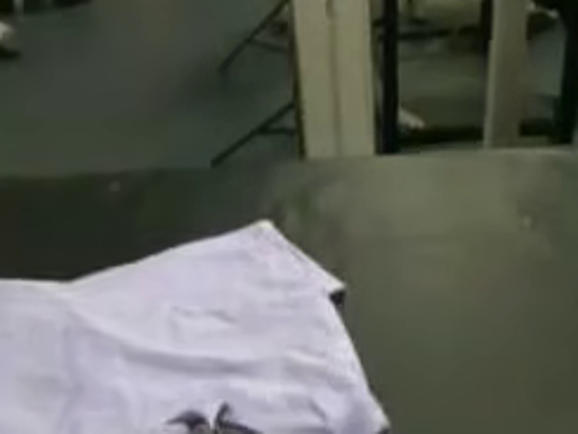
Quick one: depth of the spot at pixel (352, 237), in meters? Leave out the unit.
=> 0.496
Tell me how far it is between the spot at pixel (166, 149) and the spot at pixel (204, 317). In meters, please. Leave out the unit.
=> 2.416
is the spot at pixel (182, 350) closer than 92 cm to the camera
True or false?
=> True.
